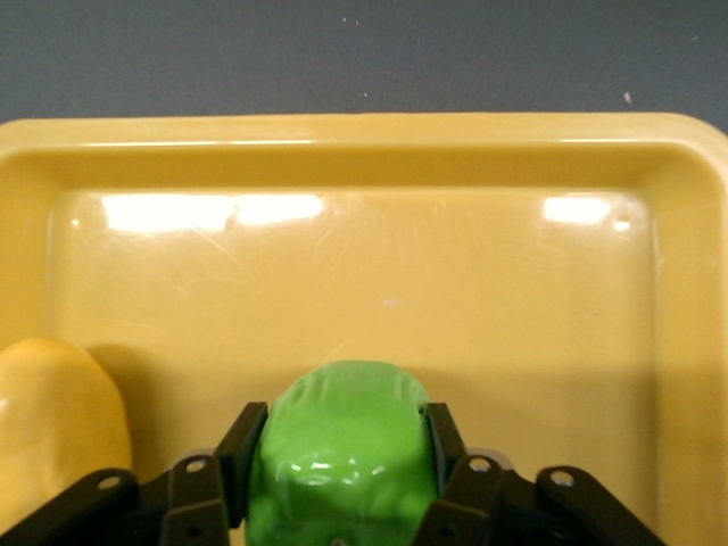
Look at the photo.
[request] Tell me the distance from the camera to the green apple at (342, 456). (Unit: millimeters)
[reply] Around 114 mm.
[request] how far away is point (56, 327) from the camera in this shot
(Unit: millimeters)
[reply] Maybe 211 mm.
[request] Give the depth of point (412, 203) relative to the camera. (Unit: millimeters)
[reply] That's 206 mm.
